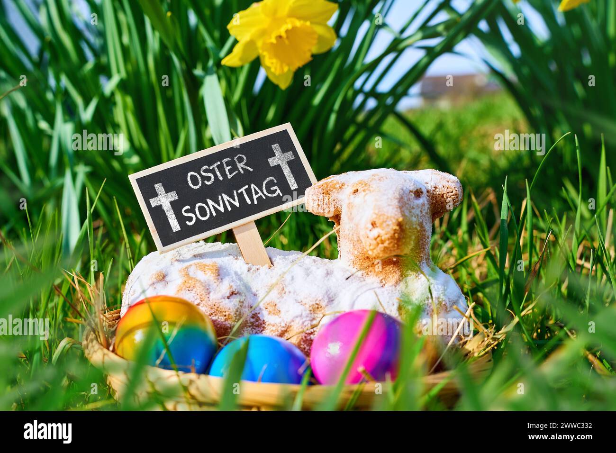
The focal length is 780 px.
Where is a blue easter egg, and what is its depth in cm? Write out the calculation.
Pixel: (264, 360)
Edge pixels: (214, 357), (305, 362)
Size in the image = √((305 − 214)² + (362 − 357)²) = 91 px
Real size ≈ 5.1 cm
Depth = focal length × real size / size in the image = 780 × 5.1 / 91 = 43.7 cm
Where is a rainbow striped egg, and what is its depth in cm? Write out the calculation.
Pixel: (174, 331)
Edge pixels: (117, 325), (216, 344)
Size in the image = √((216 − 117)² + (344 − 325)²) = 101 px
Real size ≈ 5.8 cm
Depth = focal length × real size / size in the image = 780 × 5.8 / 101 = 44.8 cm
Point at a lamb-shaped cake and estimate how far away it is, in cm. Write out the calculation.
Pixel: (321, 282)
Edge pixels: (121, 312), (459, 203)
Size in the image = √((459 − 121)² + (312 − 203)²) = 355 px
Real size ≈ 21.7 cm
Depth = focal length × real size / size in the image = 780 × 21.7 / 355 = 47.7 cm
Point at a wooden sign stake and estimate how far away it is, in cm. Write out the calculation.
Pixel: (251, 245)
Edge pixels: (240, 225), (262, 265)
Size in the image = √((262 − 240)² + (265 − 225)²) = 46 px
Real size ≈ 3.0 cm
Depth = focal length × real size / size in the image = 780 × 3.0 / 46 = 50.9 cm
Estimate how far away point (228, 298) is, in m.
0.478
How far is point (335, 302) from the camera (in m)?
0.477
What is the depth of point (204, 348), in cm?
45.2
